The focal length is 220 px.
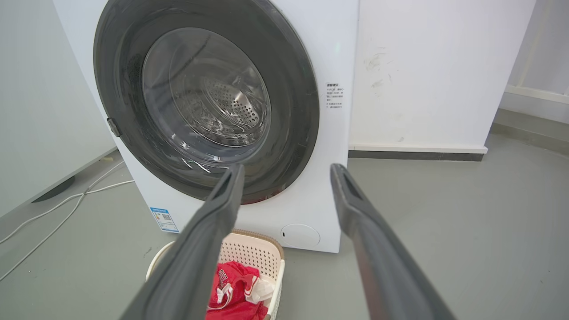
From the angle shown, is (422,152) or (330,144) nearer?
(330,144)

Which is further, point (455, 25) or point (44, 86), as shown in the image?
point (44, 86)

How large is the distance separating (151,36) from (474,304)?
0.952 m

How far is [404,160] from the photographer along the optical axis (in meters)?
1.074

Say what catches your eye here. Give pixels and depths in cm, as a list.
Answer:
- round filter cap [300,234]: 63.4 cm

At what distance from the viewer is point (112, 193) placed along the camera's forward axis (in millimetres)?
1055

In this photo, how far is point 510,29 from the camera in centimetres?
73.8

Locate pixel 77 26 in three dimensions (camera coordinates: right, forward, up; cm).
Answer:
(-42.7, 43.5, 27.3)

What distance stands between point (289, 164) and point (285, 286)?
373 mm

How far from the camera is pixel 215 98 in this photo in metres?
0.512

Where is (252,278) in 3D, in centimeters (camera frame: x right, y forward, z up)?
(-7.4, 53.8, -29.9)

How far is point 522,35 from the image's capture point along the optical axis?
73.8 centimetres

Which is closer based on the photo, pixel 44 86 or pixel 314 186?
pixel 314 186

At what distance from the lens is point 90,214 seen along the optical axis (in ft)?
3.065

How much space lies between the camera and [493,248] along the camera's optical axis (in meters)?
0.637

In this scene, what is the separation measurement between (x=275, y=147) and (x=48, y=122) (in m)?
1.184

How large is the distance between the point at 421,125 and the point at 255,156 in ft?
2.760

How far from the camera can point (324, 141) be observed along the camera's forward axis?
1.511 ft
